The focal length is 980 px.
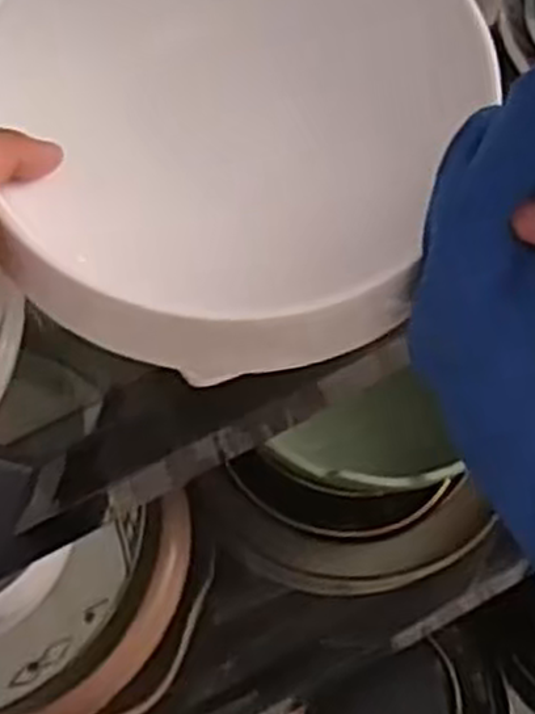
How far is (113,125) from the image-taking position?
0.402 m

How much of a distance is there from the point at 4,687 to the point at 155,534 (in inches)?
5.97

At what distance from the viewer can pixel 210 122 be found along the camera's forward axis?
1.352 ft

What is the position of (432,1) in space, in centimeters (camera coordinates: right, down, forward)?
(7.0, -15.1, 41.3)

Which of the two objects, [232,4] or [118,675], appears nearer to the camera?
[232,4]

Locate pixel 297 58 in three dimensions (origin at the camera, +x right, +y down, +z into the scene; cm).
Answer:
(1.3, -13.0, 42.0)

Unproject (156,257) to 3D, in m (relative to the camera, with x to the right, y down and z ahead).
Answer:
(-0.043, -0.039, 0.378)

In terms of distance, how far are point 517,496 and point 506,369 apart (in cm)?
5.9

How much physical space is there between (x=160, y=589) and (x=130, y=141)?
0.439 metres

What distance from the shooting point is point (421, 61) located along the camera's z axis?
411 mm

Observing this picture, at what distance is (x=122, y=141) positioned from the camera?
1.317 ft

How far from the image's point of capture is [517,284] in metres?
0.349

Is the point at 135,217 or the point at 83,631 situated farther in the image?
the point at 83,631

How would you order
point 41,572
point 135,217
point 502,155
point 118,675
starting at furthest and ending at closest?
point 118,675, point 41,572, point 135,217, point 502,155

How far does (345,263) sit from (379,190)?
0.037 m

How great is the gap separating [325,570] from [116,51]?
516 millimetres

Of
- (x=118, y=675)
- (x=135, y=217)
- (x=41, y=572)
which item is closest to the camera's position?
(x=135, y=217)

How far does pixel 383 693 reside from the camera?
120.8 cm

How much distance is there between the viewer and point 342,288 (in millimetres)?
376

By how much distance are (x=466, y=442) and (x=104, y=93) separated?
0.204m

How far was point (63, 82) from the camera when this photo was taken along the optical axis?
0.400 meters

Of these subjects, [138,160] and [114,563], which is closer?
[138,160]

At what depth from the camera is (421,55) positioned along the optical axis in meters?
0.411
